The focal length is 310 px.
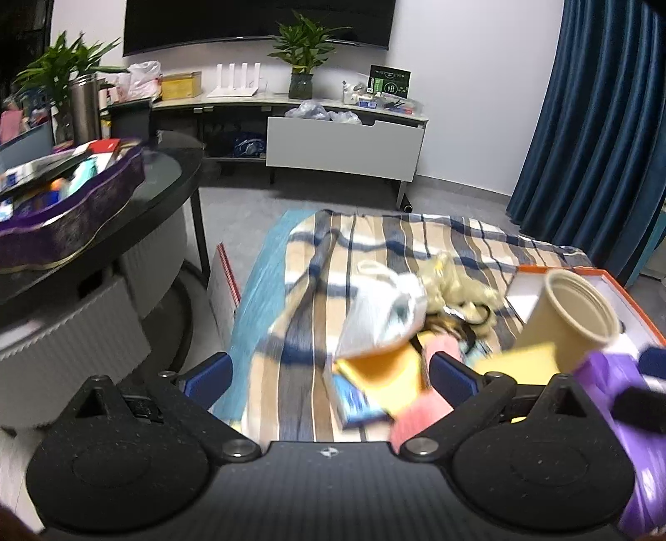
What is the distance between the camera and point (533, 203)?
133.0 centimetres

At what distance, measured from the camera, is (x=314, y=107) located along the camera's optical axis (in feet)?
3.409

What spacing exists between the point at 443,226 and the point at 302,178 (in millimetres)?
1200

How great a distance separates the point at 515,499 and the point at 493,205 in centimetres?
194.1

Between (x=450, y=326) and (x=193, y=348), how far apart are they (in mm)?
635

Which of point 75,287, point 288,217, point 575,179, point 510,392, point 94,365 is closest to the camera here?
point 510,392

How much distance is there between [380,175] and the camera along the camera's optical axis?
1185 mm

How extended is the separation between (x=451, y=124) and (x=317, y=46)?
0.820 meters

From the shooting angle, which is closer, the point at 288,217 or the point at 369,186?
the point at 288,217

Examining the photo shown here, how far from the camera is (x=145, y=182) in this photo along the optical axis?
0.392 meters

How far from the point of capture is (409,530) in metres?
0.036

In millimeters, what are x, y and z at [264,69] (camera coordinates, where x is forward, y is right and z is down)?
(1241, -333, -1054)

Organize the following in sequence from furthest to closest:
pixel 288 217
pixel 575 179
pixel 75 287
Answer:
pixel 575 179, pixel 288 217, pixel 75 287

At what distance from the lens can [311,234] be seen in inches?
15.68

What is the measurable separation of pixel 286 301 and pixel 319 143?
38.40 inches

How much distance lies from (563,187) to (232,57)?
1716 millimetres

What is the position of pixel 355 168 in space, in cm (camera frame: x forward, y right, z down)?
(117.0, 9.3, -45.4)

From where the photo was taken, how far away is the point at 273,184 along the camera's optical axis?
4.772 ft

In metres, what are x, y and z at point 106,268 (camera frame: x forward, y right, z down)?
(0.325, -0.292, -0.020)

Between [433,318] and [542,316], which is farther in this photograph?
[433,318]

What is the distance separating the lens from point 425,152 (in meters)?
1.557

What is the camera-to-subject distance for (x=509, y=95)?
1.248 metres
